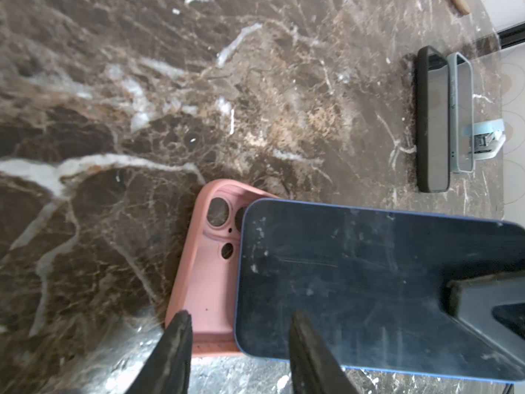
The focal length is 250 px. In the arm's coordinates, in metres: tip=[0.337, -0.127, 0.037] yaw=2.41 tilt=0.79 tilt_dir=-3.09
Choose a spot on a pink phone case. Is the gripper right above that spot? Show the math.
Pink phone case: pixel (207, 275)
Where the gripper would land: (202, 303)
Offset right in the picture ~ 0.003 m
Offset up in the picture ~ 0.012 m
Picture right, in the arm's axes = (cos(yaw), sin(yaw)) = (cos(2.41), sin(2.41)) = (-0.744, 0.668)
Picture up, in the arm's axes = (-sin(yaw), cos(yaw)) = (-0.668, -0.744)
Move = offset right * picture right + offset up * picture up = 0.003 * (-0.744, 0.668) + 0.012 * (-0.668, -0.744) = (-0.010, -0.007) m
Target = tip + move = (0.337, -0.127) + (-0.010, -0.007) = (0.327, -0.134) m
Distance to move = sqrt((-0.010)**2 + (-0.007)**2) = 0.012 m
Lined up (within 0.02 m)? 0.012 < 0.02, so yes
